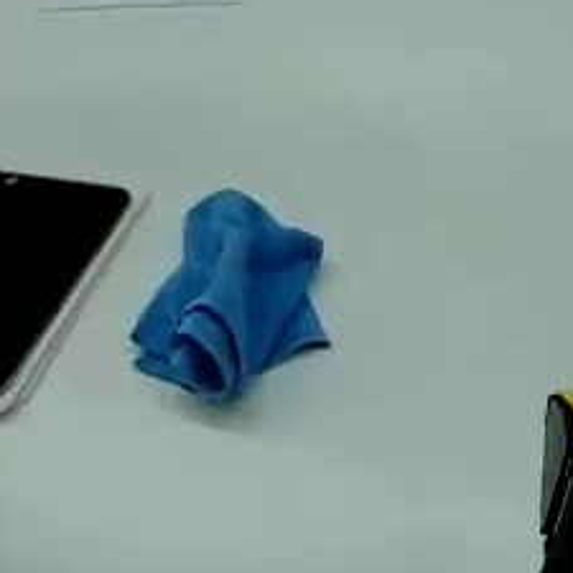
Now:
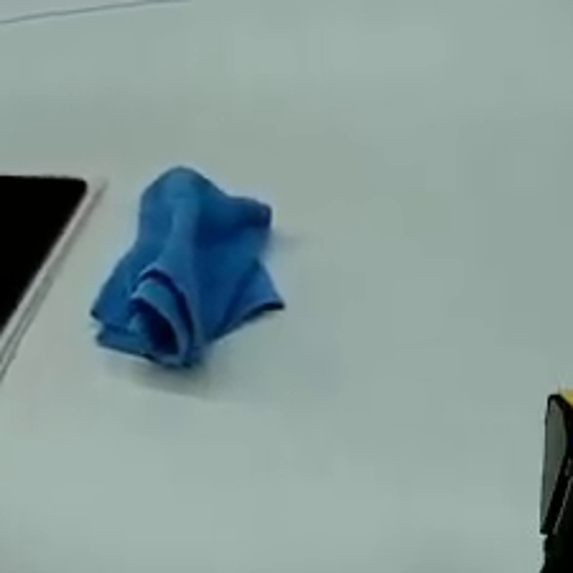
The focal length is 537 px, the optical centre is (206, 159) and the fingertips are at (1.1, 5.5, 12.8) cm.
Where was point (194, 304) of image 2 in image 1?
[242, 341]
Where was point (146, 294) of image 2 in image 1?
[193, 329]
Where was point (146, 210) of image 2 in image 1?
[192, 231]
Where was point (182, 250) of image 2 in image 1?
[231, 284]
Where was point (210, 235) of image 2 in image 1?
[260, 266]
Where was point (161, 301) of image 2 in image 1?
[209, 338]
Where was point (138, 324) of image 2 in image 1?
[182, 357]
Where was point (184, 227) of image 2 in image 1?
[235, 258]
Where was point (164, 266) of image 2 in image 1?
[212, 300]
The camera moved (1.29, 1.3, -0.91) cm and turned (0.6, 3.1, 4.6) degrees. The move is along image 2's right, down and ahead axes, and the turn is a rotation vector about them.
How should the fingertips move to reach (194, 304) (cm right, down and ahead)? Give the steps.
Match in image 1: (242, 341)
Lens distortion: too large to triangulate
Depth by eye ~ 20.3 cm
Right of the camera = (x - centre x) * depth / focal length = (194 - 206) * 20.3 / 537 = -0.5 cm
Down from the camera = (y - centre y) * depth / focal length = (304 - 159) * 20.3 / 537 = 5.5 cm
Offset = (right, down, depth) - fingertips = (-0.5, 5.5, 20.3) - (1.1, 5.5, 12.8) = (-1.6, 0.0, 7.5) cm
Between the fingers? no
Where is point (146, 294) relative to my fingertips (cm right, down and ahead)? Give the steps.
Match in image 1: (193, 329)
Lens distortion: small
With the camera's turn undone = (193, 329) rotated by (-0.6, -3.1, -4.6) degrees = (178, 337)
Parallax in y = 337 - 294 = 43 px
Pixels from centre = 337 - 159 = 178 px
Depth = (focal length * move down - pixels from centre * move ahead) / parallax = (537 * 1.3 - 178 * (-0.91)) / 43 = (698.1 - (-161.98)) / 43 = 860.08 / 43 = 20.0 cm
Right of the camera ~ -2.3 cm
Down from the camera ~ 5.2 cm
Offset = (right, down, depth) - fingertips = (-2.3, 5.2, 20.0) - (1.1, 5.5, 12.8) = (-3.4, -0.3, 7.2) cm
Between the fingers? no
